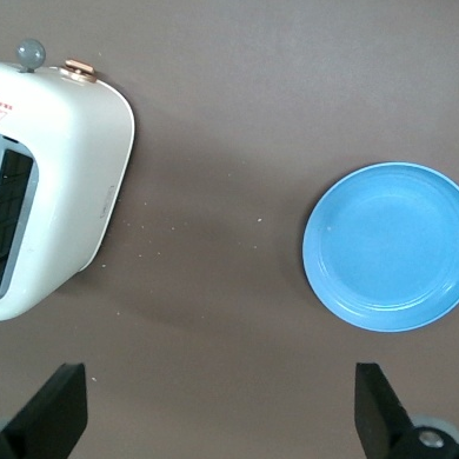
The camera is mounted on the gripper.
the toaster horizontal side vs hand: left
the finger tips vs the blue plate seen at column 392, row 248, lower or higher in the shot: lower
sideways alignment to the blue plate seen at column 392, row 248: 174 millimeters to the right
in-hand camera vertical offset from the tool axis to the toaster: 100 millimeters up
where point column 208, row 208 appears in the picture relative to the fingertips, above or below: above
